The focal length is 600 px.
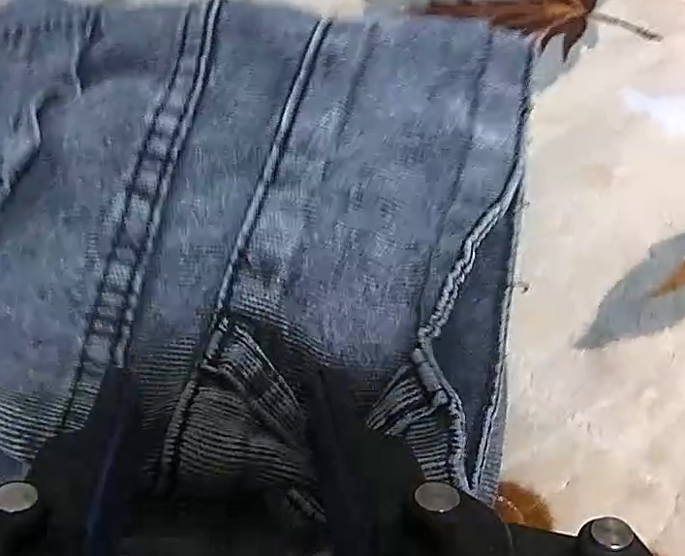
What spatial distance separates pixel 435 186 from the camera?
16.1cm

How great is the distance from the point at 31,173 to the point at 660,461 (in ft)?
0.63

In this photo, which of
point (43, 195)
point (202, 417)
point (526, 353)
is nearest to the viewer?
point (202, 417)

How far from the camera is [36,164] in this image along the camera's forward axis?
0.15m

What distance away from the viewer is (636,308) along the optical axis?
17.0 cm

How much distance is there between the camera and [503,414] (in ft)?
0.47

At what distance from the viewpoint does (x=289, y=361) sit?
137mm

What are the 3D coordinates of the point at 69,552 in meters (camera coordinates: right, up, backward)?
(-0.034, -0.037, -0.066)

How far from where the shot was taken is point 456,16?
0.916 feet

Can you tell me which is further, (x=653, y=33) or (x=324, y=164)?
(x=653, y=33)

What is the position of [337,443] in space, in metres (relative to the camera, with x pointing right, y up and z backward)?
(0.000, -0.027, -0.095)

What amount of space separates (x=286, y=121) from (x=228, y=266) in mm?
46

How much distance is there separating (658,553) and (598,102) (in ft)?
0.58

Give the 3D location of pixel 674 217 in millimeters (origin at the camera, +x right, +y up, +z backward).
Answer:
(120, 18, -189)

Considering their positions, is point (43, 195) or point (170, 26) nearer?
point (43, 195)

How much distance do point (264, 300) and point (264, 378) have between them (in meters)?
0.02

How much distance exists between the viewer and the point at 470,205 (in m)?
0.16

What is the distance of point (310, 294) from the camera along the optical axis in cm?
14.7

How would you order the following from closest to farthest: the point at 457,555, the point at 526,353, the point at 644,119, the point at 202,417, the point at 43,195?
the point at 457,555
the point at 202,417
the point at 43,195
the point at 526,353
the point at 644,119

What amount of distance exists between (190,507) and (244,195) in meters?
0.08

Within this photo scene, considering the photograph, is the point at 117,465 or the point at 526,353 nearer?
the point at 117,465

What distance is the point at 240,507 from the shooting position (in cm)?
12.0

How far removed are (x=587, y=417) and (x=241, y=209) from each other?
4.35 inches
